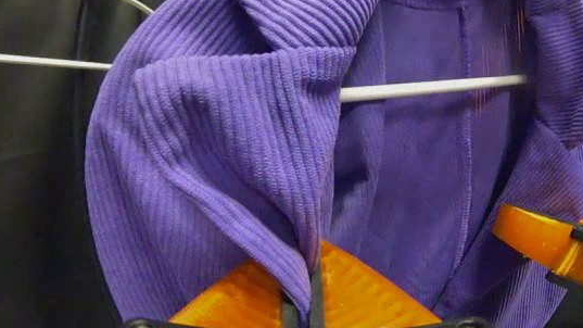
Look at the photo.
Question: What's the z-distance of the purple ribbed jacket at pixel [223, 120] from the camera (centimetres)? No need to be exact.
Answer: The camera is 10 centimetres from the purple ribbed jacket at pixel [223, 120].

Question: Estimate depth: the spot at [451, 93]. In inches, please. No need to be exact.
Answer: 7 inches from the camera.

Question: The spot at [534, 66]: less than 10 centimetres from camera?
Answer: no

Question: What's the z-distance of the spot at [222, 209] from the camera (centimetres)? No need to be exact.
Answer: The camera is 11 centimetres from the spot at [222, 209].

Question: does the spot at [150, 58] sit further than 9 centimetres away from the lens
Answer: yes

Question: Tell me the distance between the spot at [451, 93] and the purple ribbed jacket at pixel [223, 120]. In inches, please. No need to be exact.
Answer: Roughly 6 inches.

